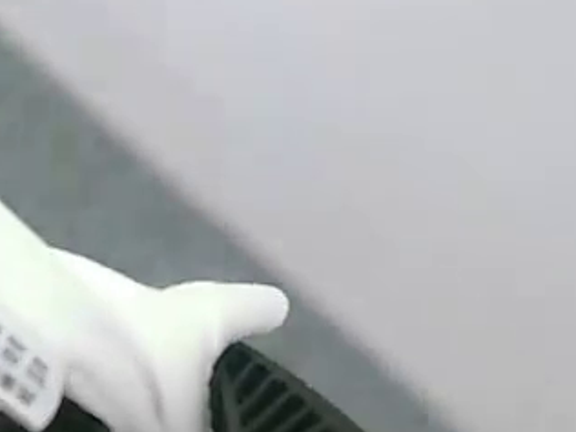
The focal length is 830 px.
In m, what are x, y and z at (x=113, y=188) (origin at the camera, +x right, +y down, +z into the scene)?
(-0.120, -0.019, 0.564)

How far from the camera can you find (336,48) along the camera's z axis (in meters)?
0.511

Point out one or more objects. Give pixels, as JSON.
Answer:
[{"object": "label", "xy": [6, 361]}]

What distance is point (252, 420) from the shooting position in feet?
0.356

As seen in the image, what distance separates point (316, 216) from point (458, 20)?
17.9 centimetres

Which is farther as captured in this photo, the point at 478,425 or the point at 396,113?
the point at 478,425

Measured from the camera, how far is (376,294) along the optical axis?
2.056 feet

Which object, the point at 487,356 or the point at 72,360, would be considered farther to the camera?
the point at 487,356

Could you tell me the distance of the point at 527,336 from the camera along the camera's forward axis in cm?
61.3

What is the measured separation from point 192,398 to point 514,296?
1.659 feet

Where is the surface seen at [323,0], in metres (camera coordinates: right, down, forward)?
(0.021, -0.128, 0.494)

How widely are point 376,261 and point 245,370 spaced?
1.624ft

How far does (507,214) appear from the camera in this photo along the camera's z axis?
1.821 feet

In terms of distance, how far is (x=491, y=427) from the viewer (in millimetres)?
675

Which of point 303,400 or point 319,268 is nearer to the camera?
point 303,400

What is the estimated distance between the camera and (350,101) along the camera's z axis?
532mm

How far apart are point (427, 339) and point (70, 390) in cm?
55.1

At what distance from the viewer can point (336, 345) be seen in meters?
0.626
